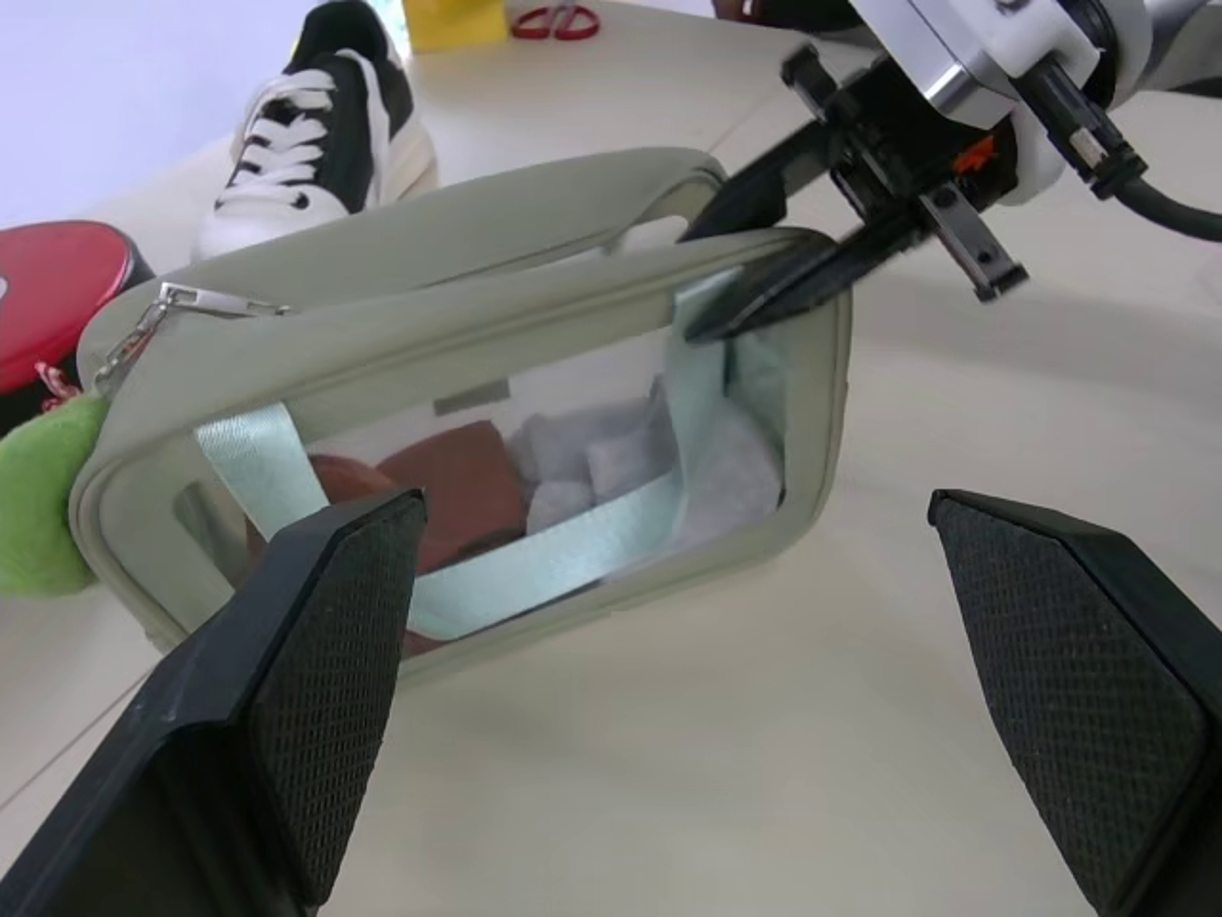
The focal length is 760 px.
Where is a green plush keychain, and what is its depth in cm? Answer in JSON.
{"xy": [42, 501], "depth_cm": 21.3}
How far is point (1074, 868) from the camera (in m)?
0.070
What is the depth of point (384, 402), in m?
0.214
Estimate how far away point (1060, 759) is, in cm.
7.4
